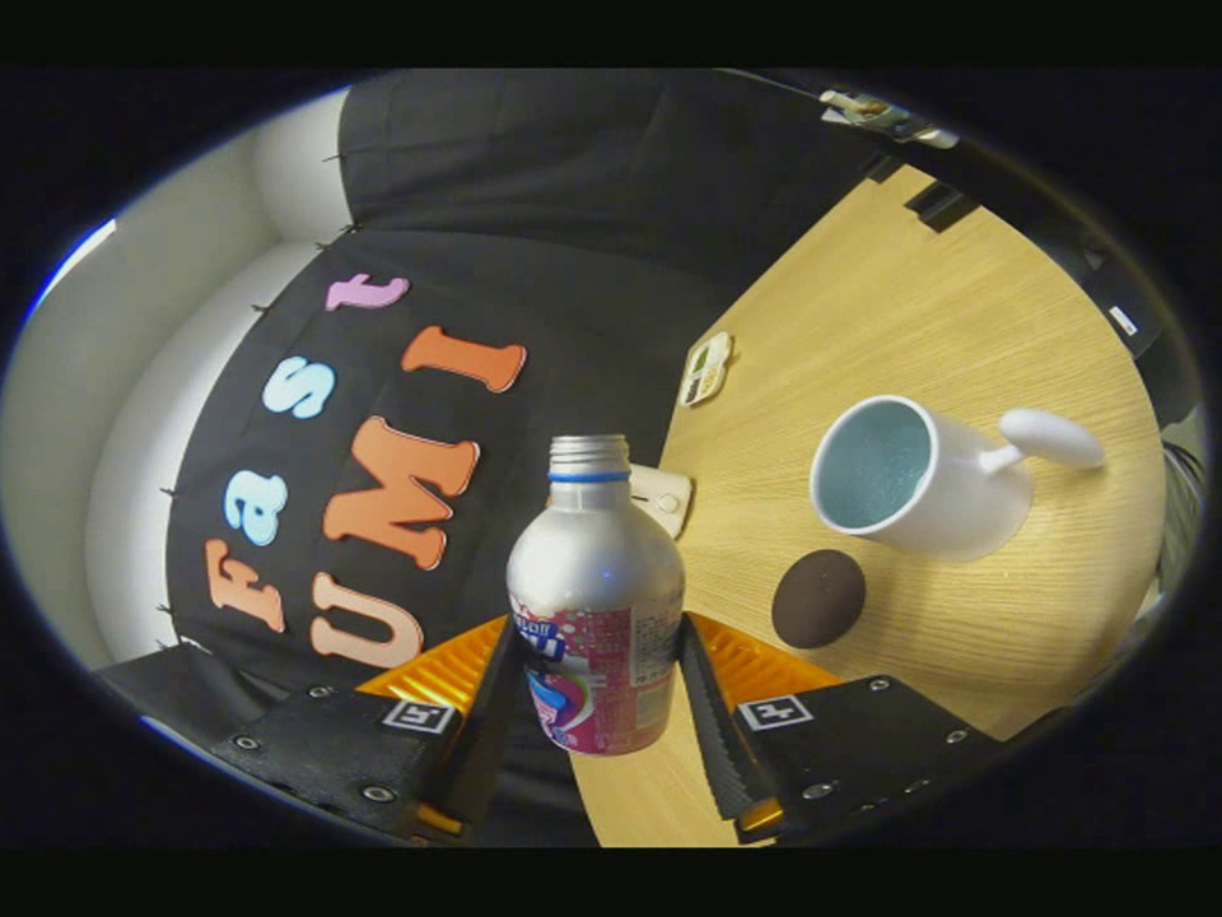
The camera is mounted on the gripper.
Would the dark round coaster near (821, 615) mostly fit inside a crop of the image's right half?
Yes
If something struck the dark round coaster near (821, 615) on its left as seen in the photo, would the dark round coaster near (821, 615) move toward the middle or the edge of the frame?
The edge
